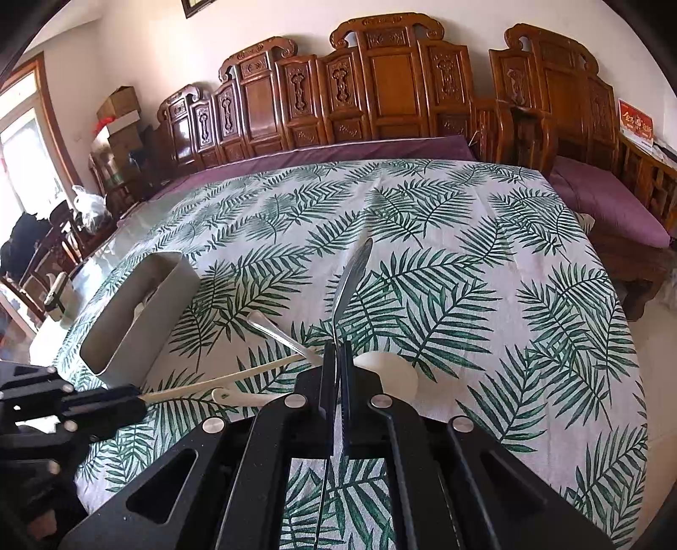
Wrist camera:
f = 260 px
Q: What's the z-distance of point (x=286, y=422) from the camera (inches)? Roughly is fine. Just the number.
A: 3
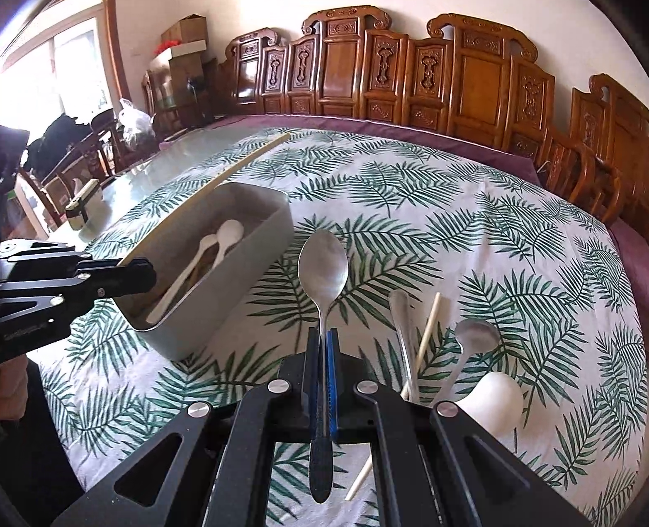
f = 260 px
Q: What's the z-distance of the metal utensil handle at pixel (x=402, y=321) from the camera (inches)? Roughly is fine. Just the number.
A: 8
